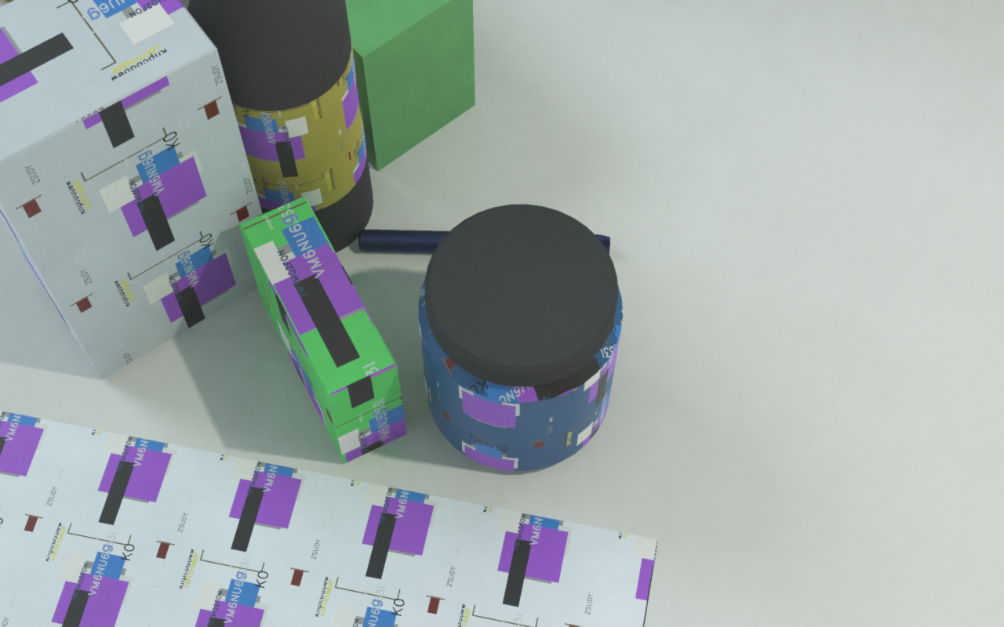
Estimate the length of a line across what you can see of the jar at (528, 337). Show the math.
Real size ≈ 7.6 cm
Edges: (420, 337), (619, 337)
Size in the image = 619 - 420 = 199 px
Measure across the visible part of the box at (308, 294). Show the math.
Real size ≈ 10.8 cm
Edges: (267, 212), (385, 444)
Size in the image = √((385 - 267)² + (444 - 212)²) = 260 px
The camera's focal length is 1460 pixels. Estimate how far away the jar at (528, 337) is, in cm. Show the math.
Distance from the camera = focal length · real size / size in the image = 1460 · 7.6 / 199 = 55.8 cm
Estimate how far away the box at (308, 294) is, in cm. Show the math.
Distance from the camera = focal length · real size / size in the image = 1460 · 10.8 / 260 = 60.6 cm
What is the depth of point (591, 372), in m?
0.55
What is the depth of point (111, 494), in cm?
60.7
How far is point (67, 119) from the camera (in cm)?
49.4
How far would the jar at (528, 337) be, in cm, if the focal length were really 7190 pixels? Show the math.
Distance from the camera = focal length · real size / size in the image = 7190 · 7.6 / 199 = 274.6 cm
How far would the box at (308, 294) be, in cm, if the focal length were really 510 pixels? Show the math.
Distance from the camera = focal length · real size / size in the image = 510 · 10.8 / 260 = 21.2 cm
